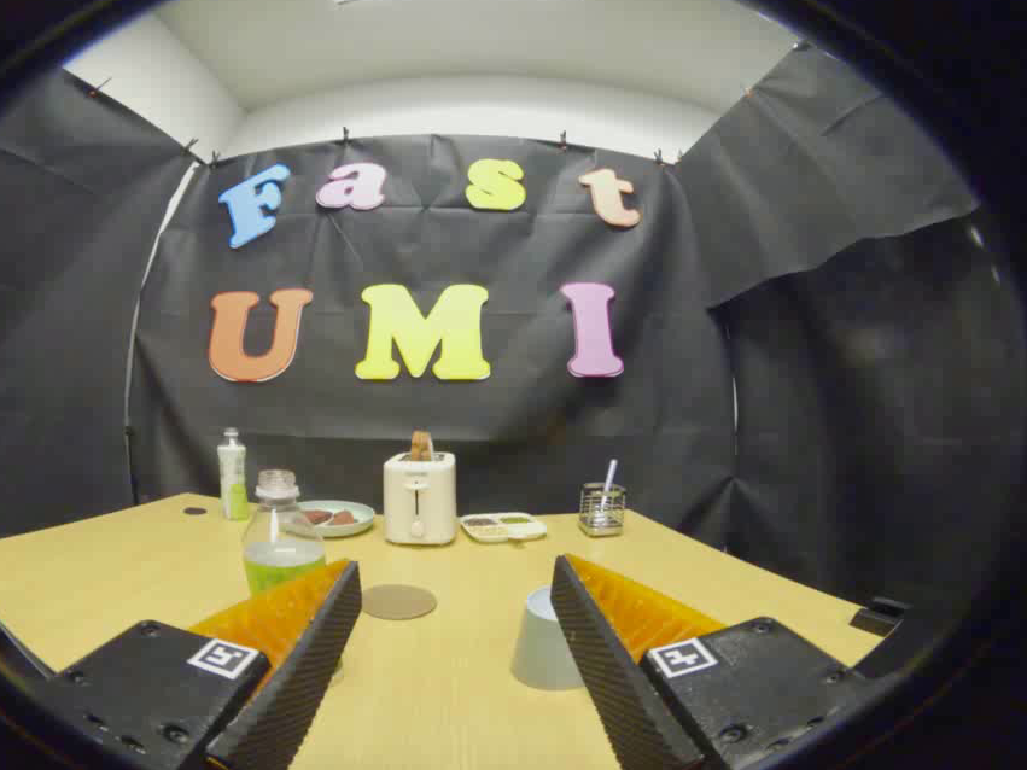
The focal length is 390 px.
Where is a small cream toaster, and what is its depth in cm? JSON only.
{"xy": [420, 479], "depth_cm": 64.5}
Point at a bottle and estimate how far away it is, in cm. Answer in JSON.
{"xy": [281, 543], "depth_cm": 21.3}
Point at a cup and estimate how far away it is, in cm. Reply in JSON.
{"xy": [543, 666], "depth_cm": 22.1}
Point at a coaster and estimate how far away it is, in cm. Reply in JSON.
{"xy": [394, 600], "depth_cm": 39.7}
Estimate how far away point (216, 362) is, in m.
0.915
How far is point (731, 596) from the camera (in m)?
0.322
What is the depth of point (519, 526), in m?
0.714
